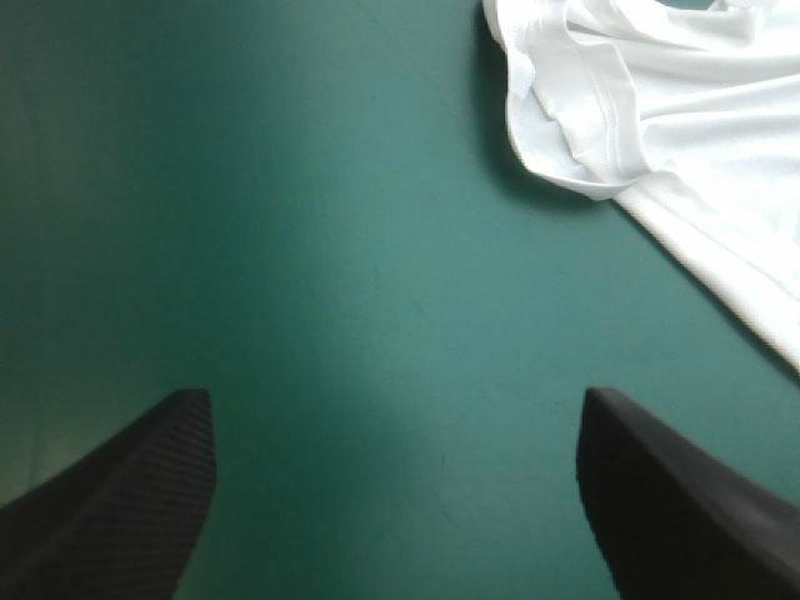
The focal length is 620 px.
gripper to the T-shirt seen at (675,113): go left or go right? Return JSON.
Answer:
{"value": "right"}
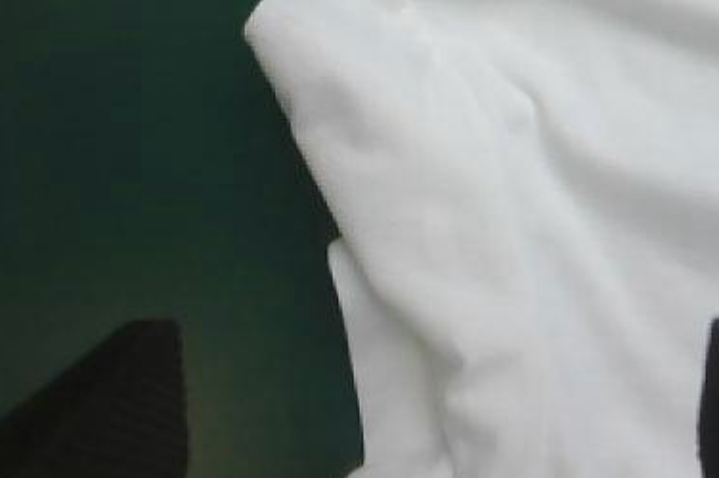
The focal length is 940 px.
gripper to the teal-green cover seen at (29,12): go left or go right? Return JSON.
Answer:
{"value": "left"}
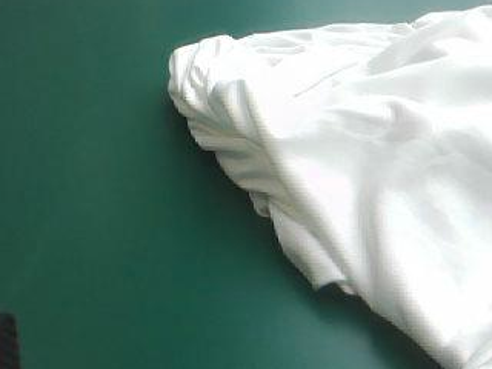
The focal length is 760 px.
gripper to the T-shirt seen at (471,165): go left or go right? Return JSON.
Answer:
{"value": "right"}
